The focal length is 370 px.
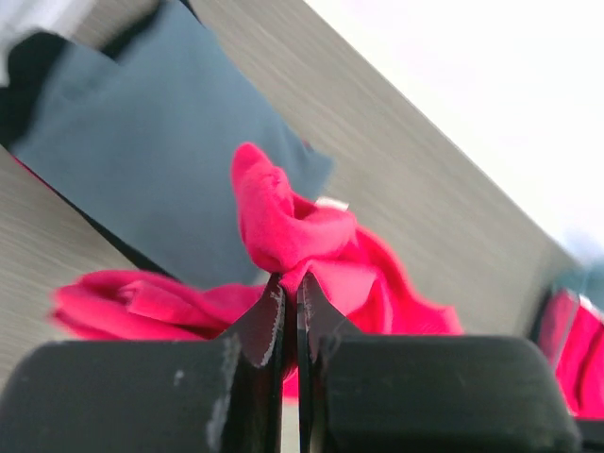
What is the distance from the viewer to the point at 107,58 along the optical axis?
13.10 inches

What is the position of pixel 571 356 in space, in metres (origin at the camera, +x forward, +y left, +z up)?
(0.742, -0.544, -0.258)

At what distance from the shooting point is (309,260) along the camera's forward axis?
0.141 metres

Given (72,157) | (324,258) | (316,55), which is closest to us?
(324,258)

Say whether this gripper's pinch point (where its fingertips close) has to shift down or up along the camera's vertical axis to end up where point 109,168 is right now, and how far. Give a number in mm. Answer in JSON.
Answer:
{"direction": "up", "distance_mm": 71}

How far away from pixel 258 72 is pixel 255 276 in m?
0.265

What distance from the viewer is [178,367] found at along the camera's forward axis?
32 millimetres

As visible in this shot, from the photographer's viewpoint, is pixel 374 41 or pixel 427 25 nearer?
pixel 427 25

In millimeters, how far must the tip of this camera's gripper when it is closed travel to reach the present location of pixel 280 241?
22

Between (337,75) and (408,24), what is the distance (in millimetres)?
114

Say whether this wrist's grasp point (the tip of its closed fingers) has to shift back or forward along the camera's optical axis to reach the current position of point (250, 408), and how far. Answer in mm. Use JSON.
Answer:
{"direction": "back", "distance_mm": 105}

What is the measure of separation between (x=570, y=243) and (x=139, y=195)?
2.988 feet

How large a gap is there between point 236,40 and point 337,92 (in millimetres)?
157

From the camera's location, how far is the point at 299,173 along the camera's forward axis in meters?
0.411

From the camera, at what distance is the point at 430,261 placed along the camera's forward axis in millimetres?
627

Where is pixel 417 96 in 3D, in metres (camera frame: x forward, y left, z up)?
(0.605, -0.188, 0.216)

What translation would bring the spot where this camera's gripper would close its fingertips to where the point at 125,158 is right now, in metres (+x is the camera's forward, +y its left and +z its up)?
(0.180, 0.156, 0.081)

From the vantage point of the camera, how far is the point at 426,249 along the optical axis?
24.46 inches

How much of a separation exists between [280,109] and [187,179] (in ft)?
0.617

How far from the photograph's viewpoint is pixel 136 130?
33.5 cm

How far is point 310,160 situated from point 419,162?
26.9 centimetres

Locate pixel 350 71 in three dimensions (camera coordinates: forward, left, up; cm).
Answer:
(54.7, -7.1, 23.3)

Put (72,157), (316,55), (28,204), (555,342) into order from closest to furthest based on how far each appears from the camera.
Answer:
(72,157) < (28,204) < (316,55) < (555,342)

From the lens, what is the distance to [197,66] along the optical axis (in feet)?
1.200

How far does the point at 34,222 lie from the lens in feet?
1.169

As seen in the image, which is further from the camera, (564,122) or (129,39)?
(564,122)

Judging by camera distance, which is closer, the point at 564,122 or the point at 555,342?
the point at 564,122
